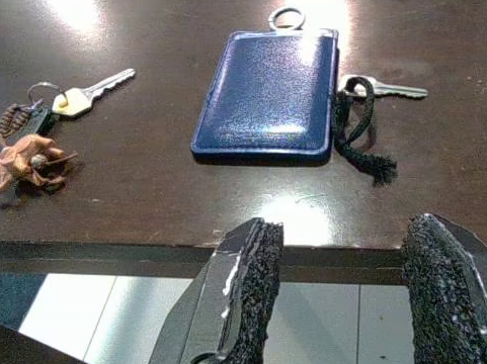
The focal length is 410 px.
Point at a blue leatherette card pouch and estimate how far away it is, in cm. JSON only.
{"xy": [266, 108], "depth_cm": 21.5}
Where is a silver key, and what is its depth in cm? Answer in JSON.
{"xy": [381, 90], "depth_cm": 22.8}
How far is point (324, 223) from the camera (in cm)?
18.1
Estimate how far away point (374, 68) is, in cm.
24.2
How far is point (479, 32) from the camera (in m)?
0.253
